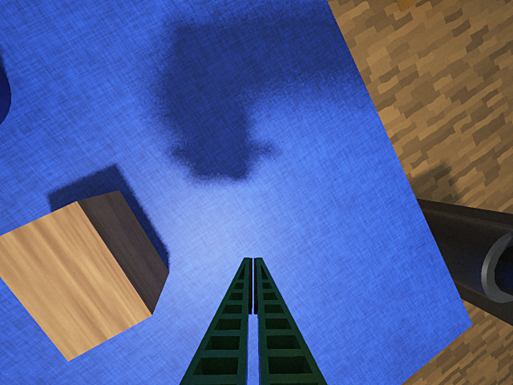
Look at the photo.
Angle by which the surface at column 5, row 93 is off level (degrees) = 90 degrees
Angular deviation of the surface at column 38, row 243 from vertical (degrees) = 90 degrees
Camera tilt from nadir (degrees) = 13 degrees
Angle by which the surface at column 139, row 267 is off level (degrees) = 90 degrees
